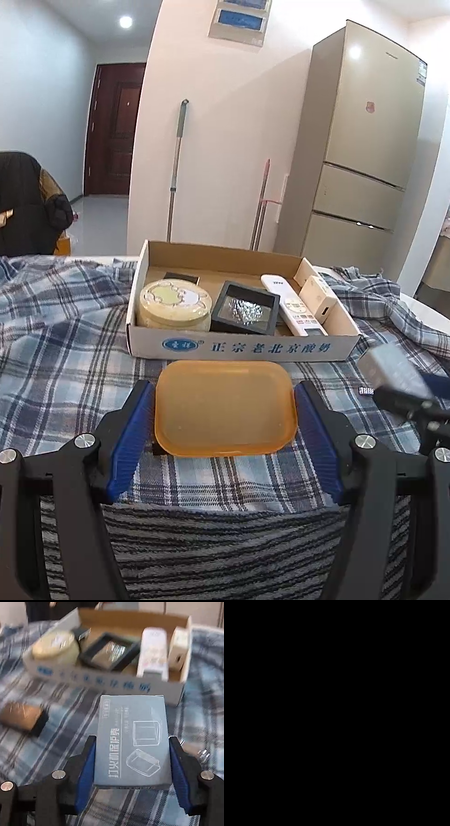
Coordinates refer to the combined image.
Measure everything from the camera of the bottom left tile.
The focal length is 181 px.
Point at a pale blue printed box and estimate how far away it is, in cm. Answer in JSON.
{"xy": [133, 742], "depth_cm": 11.1}
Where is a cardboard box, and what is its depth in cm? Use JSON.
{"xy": [102, 682], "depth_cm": 22.0}
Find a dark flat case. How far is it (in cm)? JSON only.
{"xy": [23, 718], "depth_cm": 18.6}
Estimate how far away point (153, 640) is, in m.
0.278
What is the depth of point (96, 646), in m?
0.281
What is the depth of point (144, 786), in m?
0.096
